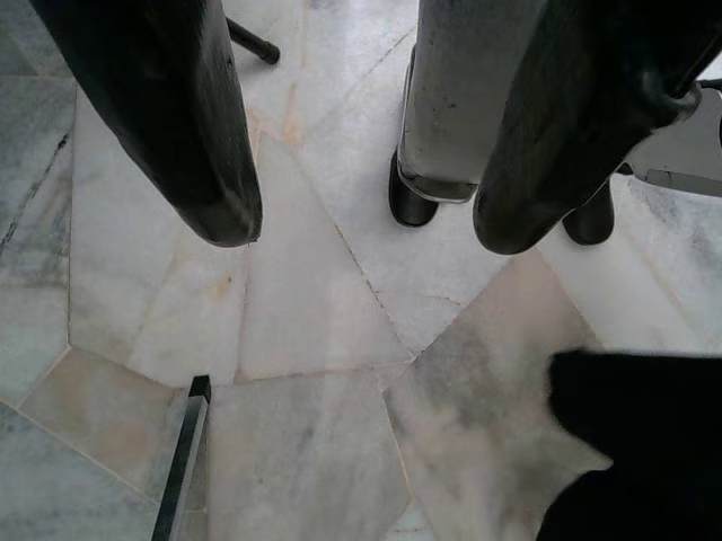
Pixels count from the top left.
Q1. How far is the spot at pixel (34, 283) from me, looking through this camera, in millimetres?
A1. Somewhere near 611 millimetres.

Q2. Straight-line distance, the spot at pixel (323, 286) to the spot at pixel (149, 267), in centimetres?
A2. Around 23.8 centimetres, point to point.

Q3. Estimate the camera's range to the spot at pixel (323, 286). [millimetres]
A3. 614 millimetres or so.

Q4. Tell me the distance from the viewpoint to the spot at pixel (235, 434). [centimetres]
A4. It's roughly 61.0 centimetres from the lens.

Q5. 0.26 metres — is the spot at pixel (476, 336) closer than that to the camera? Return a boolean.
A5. False

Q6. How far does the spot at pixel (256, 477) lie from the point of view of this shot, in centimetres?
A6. It's 61.0 centimetres away.

